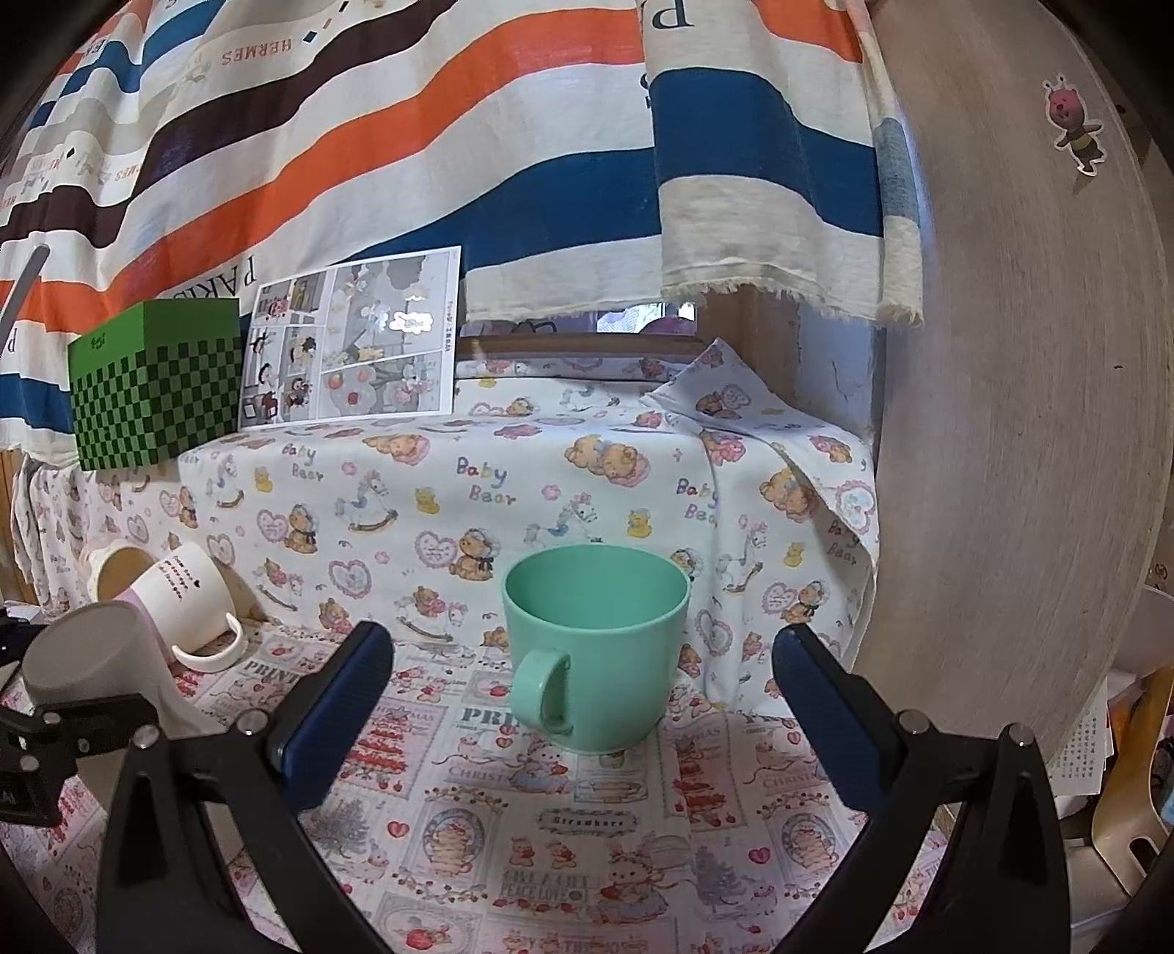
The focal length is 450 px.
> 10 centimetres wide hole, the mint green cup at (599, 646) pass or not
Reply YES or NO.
YES.
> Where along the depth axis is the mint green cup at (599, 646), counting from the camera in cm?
The camera is 17.4 centimetres from the mint green cup at (599, 646).
